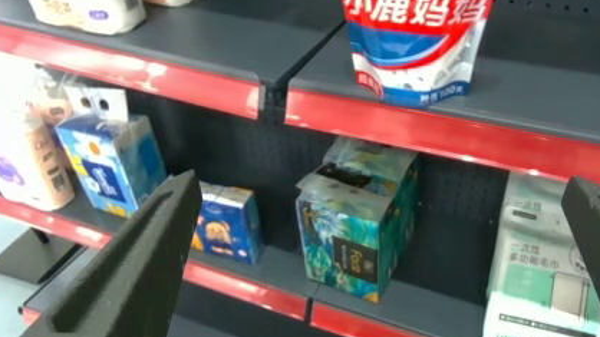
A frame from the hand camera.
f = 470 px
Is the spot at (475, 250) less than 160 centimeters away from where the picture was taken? yes
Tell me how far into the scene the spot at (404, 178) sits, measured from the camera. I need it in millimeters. About 705 millimeters.
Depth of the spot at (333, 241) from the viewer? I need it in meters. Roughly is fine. Roughly 0.69 meters from the viewpoint.
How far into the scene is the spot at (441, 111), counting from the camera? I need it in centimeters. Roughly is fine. 47 centimeters from the camera.
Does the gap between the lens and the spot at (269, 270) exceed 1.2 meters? no
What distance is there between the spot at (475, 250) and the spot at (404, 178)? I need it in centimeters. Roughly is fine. Close to 23 centimeters.
